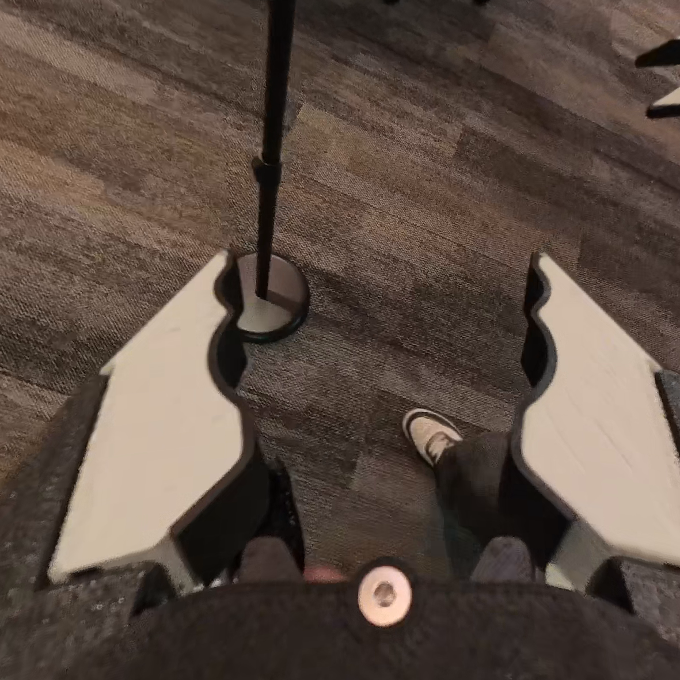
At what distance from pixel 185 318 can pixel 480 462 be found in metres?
0.72

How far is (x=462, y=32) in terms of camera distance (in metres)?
1.58

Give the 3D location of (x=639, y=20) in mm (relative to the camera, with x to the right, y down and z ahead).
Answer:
(1349, -1444, 1810)

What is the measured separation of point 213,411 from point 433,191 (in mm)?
1424

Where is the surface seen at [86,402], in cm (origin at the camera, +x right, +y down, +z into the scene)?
(-4.3, 1.0, 8.8)

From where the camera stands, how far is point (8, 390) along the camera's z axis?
1072 millimetres

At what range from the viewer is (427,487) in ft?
3.84

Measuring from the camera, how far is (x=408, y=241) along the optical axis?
1326mm

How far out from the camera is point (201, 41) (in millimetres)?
1358

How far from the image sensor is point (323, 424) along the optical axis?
3.819 feet

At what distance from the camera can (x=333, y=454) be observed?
1.15 metres

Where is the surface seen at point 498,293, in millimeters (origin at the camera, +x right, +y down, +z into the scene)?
(483, -148, 1340)

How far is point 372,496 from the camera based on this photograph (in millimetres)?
1144

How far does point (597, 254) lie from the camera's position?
1.44 meters
